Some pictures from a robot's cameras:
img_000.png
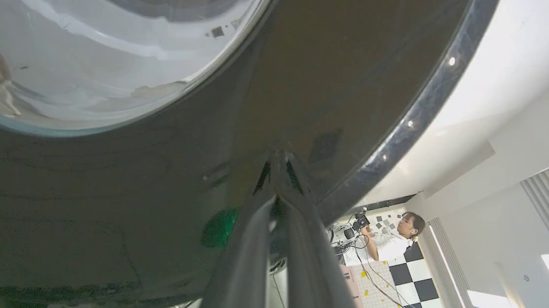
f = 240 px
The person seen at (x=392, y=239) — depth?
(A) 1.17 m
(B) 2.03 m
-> (B) 2.03 m
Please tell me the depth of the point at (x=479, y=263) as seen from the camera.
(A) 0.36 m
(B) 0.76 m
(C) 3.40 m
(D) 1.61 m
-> (C) 3.40 m
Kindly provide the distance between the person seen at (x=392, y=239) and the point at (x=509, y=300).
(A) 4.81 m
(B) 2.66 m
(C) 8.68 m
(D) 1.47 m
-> (B) 2.66 m
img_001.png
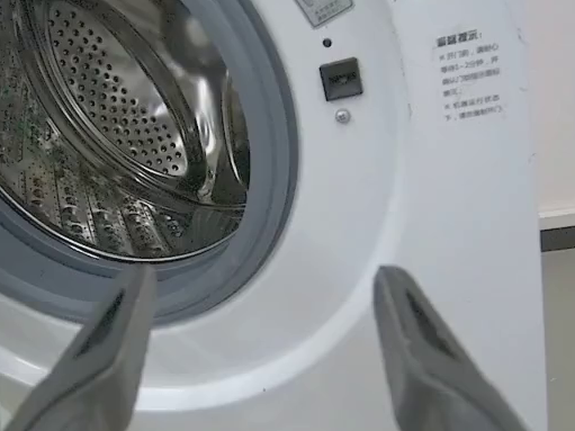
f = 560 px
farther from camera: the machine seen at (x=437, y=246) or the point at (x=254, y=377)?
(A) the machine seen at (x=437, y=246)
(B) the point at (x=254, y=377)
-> (B) the point at (x=254, y=377)
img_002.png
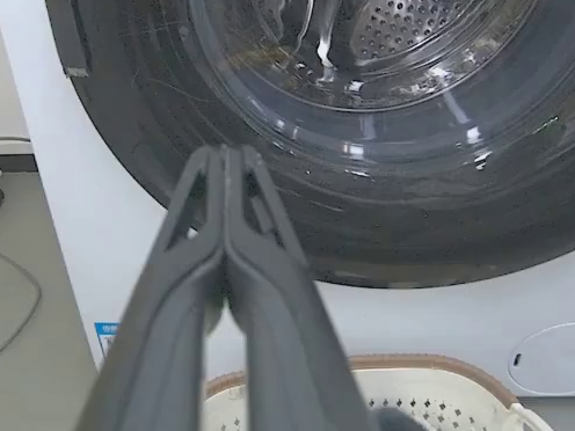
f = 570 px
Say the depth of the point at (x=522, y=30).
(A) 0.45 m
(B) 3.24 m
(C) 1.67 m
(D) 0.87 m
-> (A) 0.45 m
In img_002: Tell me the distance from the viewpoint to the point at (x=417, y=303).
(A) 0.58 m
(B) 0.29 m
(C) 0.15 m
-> (A) 0.58 m
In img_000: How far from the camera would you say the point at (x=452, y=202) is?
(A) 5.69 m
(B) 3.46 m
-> (B) 3.46 m
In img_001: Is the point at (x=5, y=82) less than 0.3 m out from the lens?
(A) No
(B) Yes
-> (A) No
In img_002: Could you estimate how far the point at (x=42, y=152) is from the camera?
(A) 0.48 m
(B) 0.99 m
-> (A) 0.48 m
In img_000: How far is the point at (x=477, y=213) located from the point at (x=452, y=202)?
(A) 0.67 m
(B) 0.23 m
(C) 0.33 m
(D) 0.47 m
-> (C) 0.33 m
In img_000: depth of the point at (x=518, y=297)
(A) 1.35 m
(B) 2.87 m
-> (B) 2.87 m
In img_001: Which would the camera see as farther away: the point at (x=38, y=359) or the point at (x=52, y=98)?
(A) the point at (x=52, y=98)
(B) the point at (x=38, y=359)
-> (A) the point at (x=52, y=98)
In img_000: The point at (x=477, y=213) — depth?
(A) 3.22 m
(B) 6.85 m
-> (A) 3.22 m
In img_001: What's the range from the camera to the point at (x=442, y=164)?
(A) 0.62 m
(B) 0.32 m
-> (B) 0.32 m
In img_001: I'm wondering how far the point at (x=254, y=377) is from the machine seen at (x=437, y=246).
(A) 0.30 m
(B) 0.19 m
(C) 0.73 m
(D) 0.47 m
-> (B) 0.19 m
